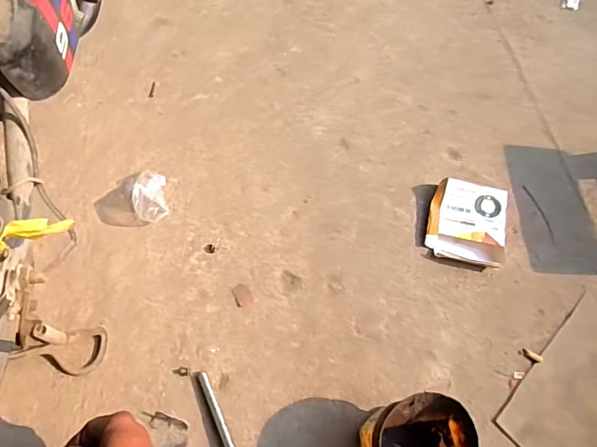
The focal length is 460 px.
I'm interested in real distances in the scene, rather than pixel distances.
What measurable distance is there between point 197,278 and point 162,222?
10.7cm

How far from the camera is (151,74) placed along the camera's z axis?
85.3 centimetres

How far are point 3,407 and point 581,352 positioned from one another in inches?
33.40

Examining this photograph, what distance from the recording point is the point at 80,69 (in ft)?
2.697

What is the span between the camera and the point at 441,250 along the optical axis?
2.590ft

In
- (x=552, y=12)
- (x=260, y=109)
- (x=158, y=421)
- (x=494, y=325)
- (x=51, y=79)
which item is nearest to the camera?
(x=51, y=79)

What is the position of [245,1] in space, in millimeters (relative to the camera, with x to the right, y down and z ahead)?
(-113, -466, 966)

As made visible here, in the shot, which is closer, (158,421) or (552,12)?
(158,421)

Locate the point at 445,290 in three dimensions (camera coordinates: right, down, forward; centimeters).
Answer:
(23.8, 10.9, 77.7)

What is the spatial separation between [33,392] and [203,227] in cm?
33.0

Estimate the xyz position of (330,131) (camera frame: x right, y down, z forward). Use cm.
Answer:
(5.7, -17.0, 86.7)

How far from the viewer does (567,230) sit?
0.835 metres

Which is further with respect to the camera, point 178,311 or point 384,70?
point 384,70

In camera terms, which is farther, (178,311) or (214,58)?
(214,58)

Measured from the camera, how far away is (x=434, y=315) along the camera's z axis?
761mm

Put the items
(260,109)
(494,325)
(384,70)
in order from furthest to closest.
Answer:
(384,70), (260,109), (494,325)

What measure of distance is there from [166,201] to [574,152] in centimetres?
75.5

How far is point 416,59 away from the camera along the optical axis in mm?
975

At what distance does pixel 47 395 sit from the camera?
0.599 metres

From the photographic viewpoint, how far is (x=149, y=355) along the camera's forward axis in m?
0.648

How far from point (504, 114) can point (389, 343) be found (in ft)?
1.734

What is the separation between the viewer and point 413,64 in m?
0.967

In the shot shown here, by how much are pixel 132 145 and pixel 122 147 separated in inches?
0.68
